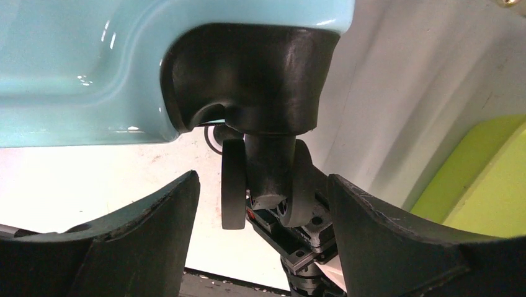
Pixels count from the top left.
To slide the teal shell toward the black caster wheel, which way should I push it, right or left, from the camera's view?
right
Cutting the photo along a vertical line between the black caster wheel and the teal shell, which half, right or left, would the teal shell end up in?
left
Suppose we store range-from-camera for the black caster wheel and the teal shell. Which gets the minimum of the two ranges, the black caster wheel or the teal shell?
the teal shell
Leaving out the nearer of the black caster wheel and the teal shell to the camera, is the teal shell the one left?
no
